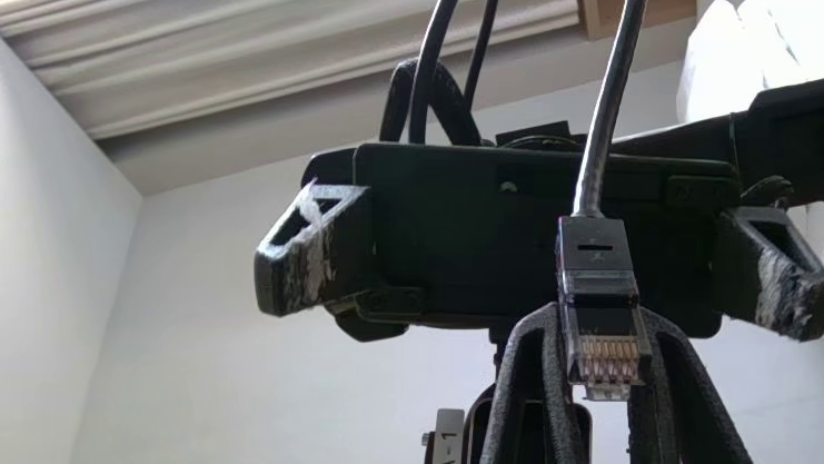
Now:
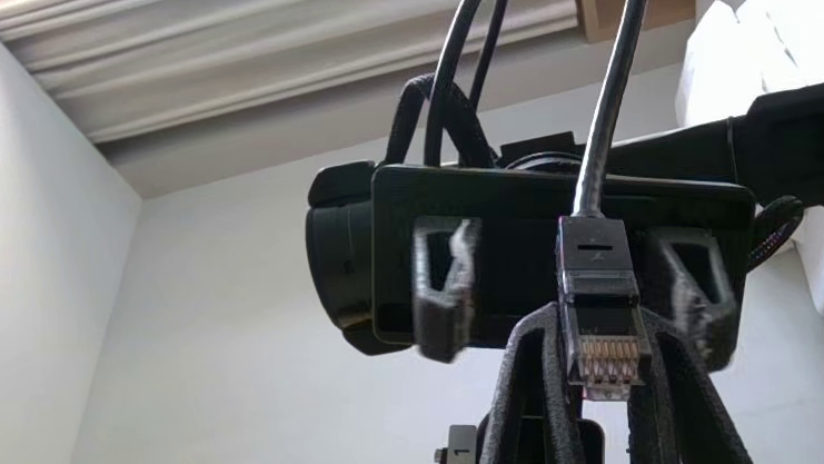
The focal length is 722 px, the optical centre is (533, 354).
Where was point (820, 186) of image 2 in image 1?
[821, 181]
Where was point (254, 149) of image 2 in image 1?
[254, 146]
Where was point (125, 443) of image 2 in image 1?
[125, 440]
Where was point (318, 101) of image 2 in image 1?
[319, 98]
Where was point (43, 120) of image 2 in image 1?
[44, 116]
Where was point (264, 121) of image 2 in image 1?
[264, 118]
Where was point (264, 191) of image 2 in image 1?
[262, 188]
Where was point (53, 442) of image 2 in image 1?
[53, 438]
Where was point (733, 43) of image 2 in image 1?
[734, 40]
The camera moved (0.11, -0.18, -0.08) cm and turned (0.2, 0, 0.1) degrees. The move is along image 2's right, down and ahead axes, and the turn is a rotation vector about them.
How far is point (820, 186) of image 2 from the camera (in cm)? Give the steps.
Match in image 1: (821, 181)
Lens distortion: small
Corrected for the turn = (821, 181) rotated by (-0.2, 0, -0.1) degrees = (820, 183)
Parallax in y = 183 - 186 = -3 px, too small to triangulate
Depth by eye: about 44.5 cm
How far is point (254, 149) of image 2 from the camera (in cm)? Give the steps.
Match in image 1: (254, 146)
Lens distortion: small
Corrected for the turn = (254, 146) rotated by (-0.2, 0, -0.1) degrees = (254, 149)
Parallax in x = 254 - 254 = 0 px, too small to triangulate
Depth by eye: about 246.5 cm
